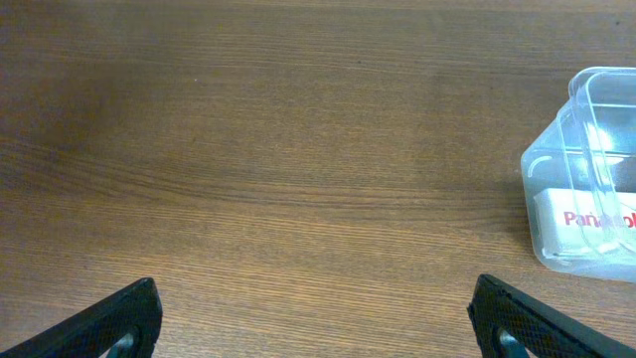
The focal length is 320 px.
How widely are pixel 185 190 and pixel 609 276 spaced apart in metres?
0.38

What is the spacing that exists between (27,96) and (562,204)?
58.0 centimetres

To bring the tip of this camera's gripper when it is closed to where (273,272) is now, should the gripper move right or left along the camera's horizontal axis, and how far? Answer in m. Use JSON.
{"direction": "left", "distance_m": 0.038}

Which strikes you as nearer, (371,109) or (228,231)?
(228,231)

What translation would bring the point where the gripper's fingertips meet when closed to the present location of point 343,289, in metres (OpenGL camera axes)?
(0.022, -0.058, -0.176)

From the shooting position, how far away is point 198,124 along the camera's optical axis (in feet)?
1.16

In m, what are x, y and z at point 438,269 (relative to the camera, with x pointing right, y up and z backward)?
(0.102, -0.076, -0.273)

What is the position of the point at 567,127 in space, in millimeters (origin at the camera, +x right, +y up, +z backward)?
(186, 39, -239)

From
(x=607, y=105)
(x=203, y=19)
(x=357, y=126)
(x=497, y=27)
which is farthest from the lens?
(x=203, y=19)

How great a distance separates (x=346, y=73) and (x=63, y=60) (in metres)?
0.37

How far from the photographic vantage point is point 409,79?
14.22 inches

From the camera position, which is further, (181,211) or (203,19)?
(203,19)

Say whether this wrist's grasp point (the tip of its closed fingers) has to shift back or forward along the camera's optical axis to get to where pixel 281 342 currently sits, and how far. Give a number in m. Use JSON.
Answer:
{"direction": "forward", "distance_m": 0.163}

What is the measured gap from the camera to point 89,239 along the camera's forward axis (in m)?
0.31

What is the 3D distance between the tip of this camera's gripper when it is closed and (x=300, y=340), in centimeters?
18.9

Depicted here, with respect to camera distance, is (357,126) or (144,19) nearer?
(357,126)

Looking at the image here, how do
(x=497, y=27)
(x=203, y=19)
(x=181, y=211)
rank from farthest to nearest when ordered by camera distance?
(x=203, y=19) > (x=497, y=27) > (x=181, y=211)

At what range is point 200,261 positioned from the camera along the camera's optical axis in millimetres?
290

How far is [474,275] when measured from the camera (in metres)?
0.27

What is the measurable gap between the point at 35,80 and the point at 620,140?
637 mm

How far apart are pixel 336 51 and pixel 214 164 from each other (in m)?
0.20

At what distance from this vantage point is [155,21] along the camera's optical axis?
434 millimetres

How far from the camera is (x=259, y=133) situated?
1.125 ft

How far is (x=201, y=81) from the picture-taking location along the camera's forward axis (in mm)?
381

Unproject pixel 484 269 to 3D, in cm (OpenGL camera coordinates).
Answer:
(14.0, -7.5, -27.0)

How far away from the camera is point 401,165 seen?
0.32m

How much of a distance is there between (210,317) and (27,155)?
0.28 meters
